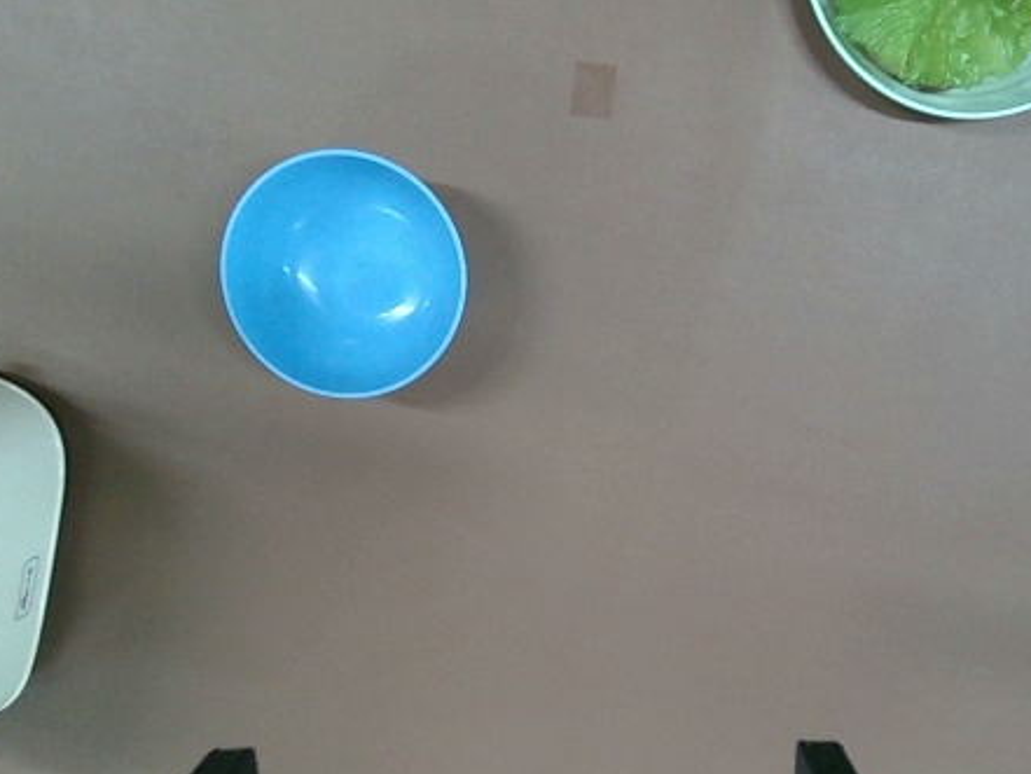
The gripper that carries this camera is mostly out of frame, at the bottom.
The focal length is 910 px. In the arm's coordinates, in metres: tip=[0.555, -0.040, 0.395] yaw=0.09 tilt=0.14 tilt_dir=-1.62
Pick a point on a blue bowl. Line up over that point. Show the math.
Blue bowl: at (340, 267)
Spot straight below the gripper: (585, 369)
Error right in the image ≈ -0.145 m
Error up in the image ≈ 0.064 m
Image right, in the arm's axes = (cos(yaw), sin(yaw)) = (cos(0.09), sin(0.09)) = (0.996, 0.090)
Image up, in the arm's axes = (-sin(yaw), cos(yaw)) = (-0.090, 0.996)
Move = error right × image right + error up × image up = -0.145 × (0.996, 0.090) + 0.064 × (-0.090, 0.996) = (-0.150, 0.051) m
Target = tip + move = (0.555, -0.040) + (-0.150, 0.051) = (0.405, 0.011) m
Length of the move = √((-0.150)² + 0.051²) = 0.158 m
Already lined up (within 0.02 m)? 0.158 ≥ 0.02, so no
